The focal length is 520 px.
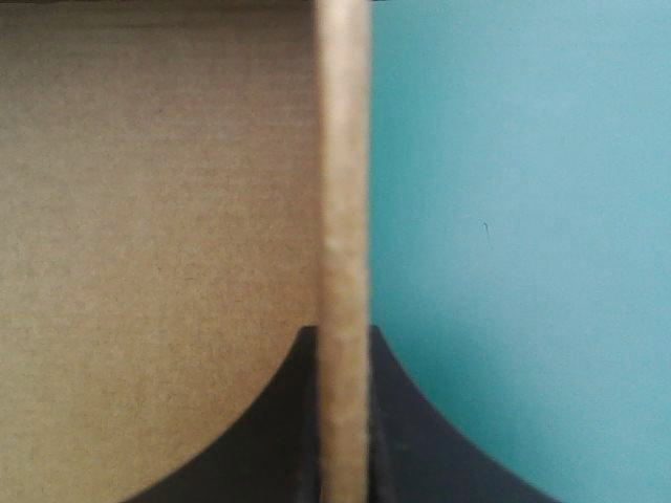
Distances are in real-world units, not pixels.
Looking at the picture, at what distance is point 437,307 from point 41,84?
11.61 inches

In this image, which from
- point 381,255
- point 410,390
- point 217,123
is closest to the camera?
point 410,390

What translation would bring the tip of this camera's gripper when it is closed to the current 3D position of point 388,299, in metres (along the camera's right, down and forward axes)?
(0.039, 0.022, 0.265)

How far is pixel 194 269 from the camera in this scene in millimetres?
148

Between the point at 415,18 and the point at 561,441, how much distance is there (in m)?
0.36

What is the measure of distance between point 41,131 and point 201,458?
113 millimetres

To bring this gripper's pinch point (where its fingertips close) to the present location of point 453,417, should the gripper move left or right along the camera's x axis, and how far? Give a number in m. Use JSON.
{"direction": "right", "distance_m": 0.078}

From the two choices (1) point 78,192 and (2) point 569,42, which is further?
(2) point 569,42

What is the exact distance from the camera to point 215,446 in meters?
0.07

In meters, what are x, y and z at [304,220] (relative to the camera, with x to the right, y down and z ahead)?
(-0.008, -0.002, 0.147)

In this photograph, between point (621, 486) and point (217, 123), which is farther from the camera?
point (621, 486)

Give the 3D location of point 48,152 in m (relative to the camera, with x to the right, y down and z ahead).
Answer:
(-0.078, -0.021, 0.144)

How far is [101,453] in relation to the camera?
0.15m

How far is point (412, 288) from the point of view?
0.38m

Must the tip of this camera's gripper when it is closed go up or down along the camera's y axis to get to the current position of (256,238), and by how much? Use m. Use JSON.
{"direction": "up", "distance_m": 0.029}

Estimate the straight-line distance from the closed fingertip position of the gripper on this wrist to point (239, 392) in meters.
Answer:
0.05

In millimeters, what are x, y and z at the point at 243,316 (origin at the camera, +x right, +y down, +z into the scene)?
(-26, 26, 150)

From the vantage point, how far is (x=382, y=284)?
1.286 feet

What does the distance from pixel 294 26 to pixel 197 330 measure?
0.09 m

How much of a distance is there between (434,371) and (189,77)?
28.1 cm

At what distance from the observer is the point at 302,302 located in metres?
0.15

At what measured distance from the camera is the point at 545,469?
321 mm

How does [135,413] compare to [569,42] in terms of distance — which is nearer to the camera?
[135,413]

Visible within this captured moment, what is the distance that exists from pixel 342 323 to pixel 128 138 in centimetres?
10.3

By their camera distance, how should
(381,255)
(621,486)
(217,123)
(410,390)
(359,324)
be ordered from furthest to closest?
(381,255)
(621,486)
(217,123)
(410,390)
(359,324)

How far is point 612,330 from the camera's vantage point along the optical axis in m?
0.34

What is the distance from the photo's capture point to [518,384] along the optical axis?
13.46 inches
